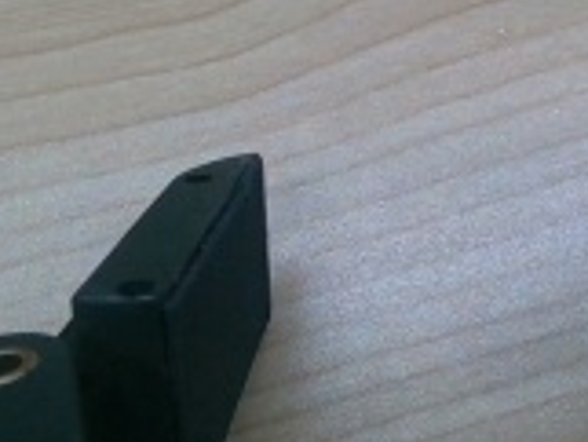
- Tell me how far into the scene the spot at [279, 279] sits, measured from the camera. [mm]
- 114 mm.
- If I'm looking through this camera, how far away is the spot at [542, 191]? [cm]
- 11.5 cm.
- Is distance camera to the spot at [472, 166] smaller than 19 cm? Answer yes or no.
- Yes.
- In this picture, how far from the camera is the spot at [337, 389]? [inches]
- 4.2 in.
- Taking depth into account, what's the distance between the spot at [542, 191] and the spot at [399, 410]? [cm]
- 3.9 cm.
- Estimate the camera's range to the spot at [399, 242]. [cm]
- 11.4 cm.
